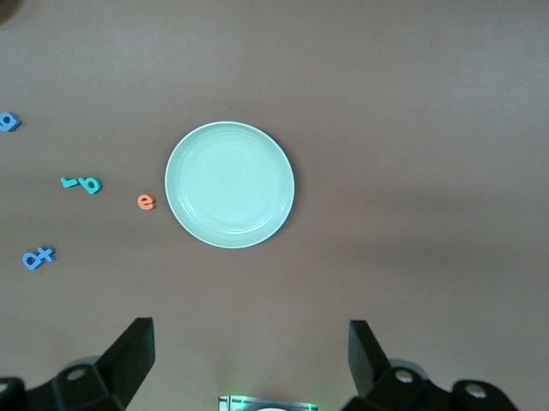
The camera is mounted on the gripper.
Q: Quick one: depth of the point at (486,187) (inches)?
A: Looks like 19.7 in.
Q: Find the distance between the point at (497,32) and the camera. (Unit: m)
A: About 0.443 m from the camera.
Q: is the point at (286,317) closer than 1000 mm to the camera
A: Yes.
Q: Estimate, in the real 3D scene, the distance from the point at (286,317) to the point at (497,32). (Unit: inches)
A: Straight line: 21.1 in.
